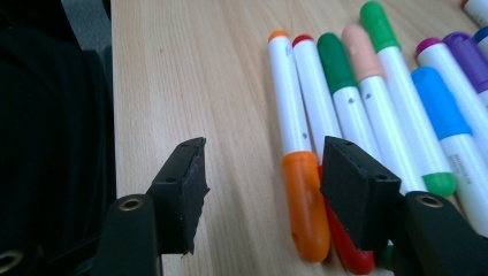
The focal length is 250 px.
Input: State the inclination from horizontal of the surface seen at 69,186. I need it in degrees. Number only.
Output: 45
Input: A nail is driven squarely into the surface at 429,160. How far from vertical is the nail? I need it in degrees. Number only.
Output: 20
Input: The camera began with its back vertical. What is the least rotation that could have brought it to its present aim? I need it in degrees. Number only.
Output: 63
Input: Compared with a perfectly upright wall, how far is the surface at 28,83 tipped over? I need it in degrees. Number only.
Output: 52
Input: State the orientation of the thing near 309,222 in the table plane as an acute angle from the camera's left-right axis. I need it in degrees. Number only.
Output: 86
